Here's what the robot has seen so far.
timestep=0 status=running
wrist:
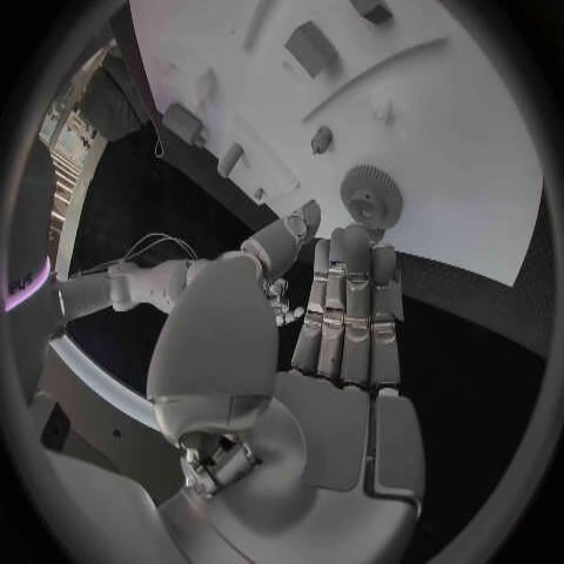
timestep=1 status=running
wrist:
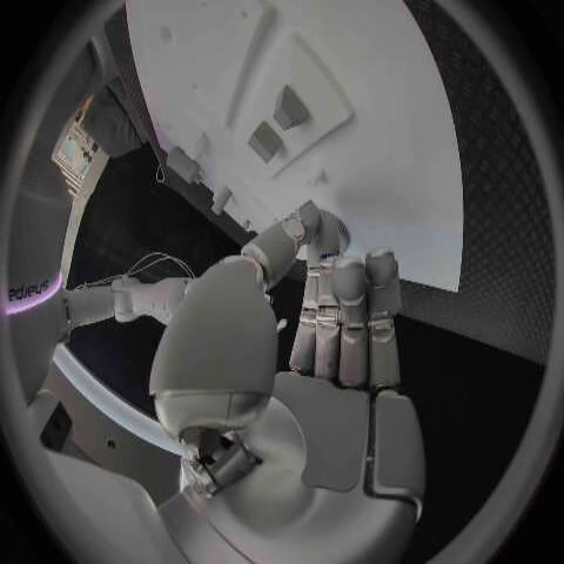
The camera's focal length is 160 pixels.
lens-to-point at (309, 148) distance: 11cm
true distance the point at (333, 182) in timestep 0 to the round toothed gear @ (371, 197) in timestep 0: 5cm
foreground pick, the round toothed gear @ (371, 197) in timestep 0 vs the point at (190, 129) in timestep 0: The round toothed gear @ (371, 197) in timestep 0
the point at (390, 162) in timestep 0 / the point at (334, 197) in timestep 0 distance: 9cm
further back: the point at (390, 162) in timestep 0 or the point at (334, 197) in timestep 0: The point at (334, 197) in timestep 0
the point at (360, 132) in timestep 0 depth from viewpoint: 9cm
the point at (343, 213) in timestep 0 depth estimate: 19cm
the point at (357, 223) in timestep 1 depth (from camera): 15cm
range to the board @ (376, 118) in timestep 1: 6cm
